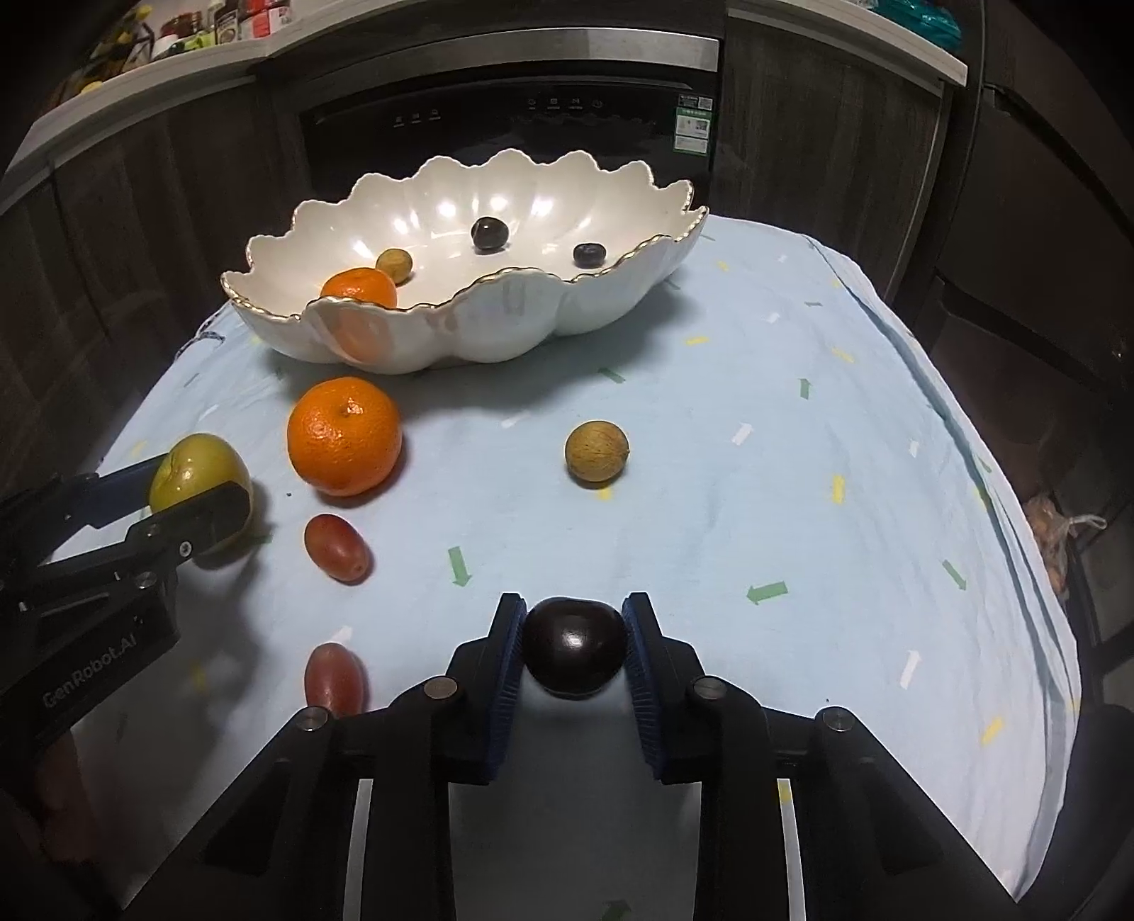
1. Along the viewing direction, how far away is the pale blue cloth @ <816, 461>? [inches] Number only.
6.4
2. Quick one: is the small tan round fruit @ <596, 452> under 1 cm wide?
no
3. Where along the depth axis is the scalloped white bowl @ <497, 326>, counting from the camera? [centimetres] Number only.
14.6
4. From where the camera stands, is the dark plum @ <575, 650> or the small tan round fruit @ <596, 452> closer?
dark plum
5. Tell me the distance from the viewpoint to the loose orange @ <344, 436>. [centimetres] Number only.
13.5
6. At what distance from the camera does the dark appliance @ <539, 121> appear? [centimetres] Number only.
40.1
